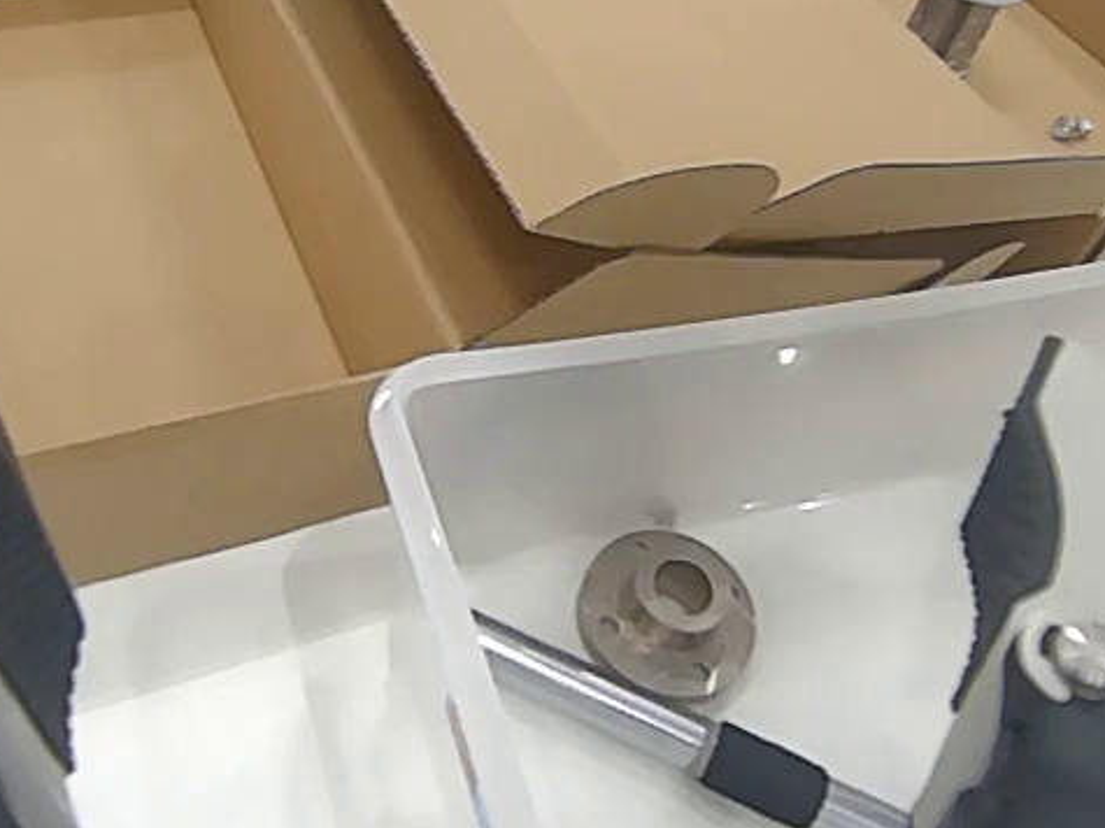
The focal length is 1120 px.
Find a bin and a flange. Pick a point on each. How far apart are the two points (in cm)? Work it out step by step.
Bin: at (452, 433), depth ≈ 30.5 cm
Flange: at (675, 601), depth ≈ 34.7 cm
Offset in the image plane ≈ 9.1 cm
Depth offset = 34.7 - 30.5 = 4.2 cm
Distance = sqrt(offset in the image plane^2 + depth offset^2) = sqrt(9.1^2 + 4.2^2) = 10.0 cm
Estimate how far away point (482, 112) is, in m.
0.34
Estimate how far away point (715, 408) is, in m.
0.34
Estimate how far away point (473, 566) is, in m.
0.36
